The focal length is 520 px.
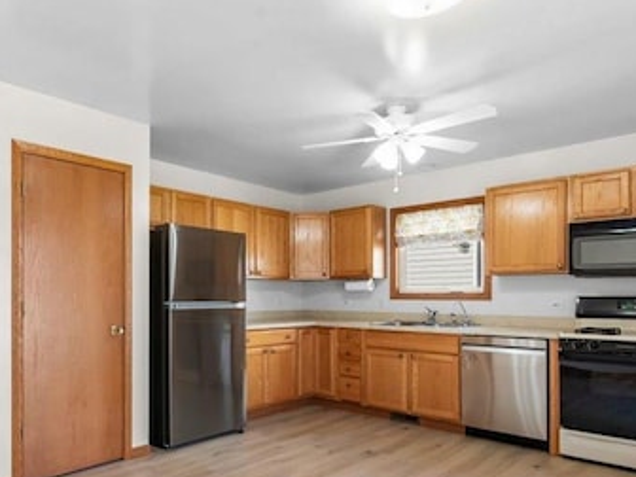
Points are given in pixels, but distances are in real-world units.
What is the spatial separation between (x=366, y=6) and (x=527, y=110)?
6.50 feet

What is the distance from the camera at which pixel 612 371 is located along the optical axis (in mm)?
4043

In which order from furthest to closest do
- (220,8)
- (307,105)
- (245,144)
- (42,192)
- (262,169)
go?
(262,169)
(245,144)
(307,105)
(42,192)
(220,8)

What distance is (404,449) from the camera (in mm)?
4126

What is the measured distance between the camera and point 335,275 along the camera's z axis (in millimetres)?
5986

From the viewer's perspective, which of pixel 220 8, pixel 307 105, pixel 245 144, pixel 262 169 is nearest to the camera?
pixel 220 8

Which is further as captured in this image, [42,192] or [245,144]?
[245,144]

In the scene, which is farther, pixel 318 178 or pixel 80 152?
pixel 318 178

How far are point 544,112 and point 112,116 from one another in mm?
3077

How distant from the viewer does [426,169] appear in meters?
5.68

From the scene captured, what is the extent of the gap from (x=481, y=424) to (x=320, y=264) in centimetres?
238

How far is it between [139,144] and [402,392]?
3.26m

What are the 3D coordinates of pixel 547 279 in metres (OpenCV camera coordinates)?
(1.97, 0.40, 5.04)

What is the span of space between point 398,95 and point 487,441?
2872 millimetres

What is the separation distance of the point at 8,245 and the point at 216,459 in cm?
209

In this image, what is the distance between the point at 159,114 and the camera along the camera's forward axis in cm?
372

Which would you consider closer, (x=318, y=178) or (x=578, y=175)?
(x=578, y=175)

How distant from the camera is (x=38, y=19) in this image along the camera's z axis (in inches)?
95.5

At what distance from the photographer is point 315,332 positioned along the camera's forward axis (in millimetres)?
5693

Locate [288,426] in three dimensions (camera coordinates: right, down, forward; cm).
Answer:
(-28, 176, 468)

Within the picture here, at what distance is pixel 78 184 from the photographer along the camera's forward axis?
3388 mm

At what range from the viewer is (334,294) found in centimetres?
635

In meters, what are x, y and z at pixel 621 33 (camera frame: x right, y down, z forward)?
(1.46, -0.99, 3.07)
